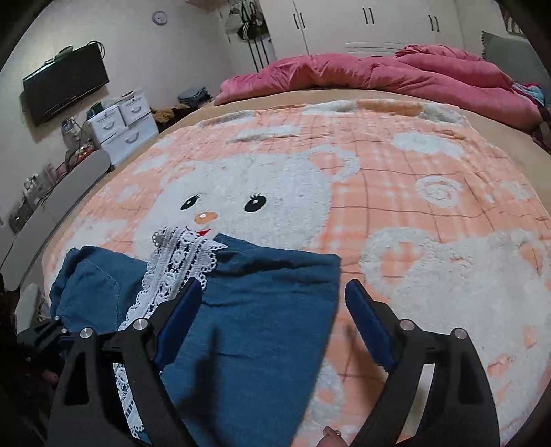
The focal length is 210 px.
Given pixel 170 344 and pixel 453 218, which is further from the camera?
pixel 453 218

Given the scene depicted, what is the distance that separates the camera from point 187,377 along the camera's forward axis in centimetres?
10.8

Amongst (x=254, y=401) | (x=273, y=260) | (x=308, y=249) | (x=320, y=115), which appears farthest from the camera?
(x=320, y=115)

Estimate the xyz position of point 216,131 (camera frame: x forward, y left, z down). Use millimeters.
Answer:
(539, 163, -267)

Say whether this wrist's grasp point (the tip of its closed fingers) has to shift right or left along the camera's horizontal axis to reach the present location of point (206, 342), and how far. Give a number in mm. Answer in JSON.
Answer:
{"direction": "left", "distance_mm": 48}

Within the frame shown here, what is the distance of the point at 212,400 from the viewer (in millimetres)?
97

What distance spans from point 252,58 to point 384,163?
3.401 m

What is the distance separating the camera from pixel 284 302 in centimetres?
14.5

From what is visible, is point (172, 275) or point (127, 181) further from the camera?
point (127, 181)

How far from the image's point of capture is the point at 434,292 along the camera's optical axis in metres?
0.122

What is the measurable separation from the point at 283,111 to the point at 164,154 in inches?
14.09

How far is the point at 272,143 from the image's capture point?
0.377m

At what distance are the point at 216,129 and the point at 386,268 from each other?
1.885 feet

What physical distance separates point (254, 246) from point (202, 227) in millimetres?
100

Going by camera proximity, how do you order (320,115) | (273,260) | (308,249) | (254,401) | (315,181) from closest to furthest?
(254,401) → (273,260) → (308,249) → (315,181) → (320,115)

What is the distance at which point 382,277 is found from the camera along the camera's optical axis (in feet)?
0.484

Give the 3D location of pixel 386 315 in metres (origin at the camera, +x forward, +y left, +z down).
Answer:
(0.075, -0.048, 0.038)

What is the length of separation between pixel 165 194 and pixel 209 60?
121.26 inches

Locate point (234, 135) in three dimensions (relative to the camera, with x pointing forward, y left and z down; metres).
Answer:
(0.470, 0.096, -0.217)

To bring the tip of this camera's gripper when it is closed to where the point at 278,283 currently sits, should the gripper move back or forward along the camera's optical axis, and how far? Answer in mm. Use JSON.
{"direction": "forward", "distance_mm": 20}

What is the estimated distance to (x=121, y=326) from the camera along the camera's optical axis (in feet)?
0.493

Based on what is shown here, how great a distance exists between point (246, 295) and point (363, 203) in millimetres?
153

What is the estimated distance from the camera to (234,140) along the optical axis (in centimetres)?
44.4

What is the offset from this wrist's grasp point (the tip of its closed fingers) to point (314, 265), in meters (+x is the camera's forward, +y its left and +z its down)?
(0.023, -0.029, -0.007)

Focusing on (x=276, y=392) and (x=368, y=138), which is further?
(x=368, y=138)

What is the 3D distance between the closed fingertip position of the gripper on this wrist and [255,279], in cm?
2.9

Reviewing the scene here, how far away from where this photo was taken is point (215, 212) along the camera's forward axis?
26.8cm
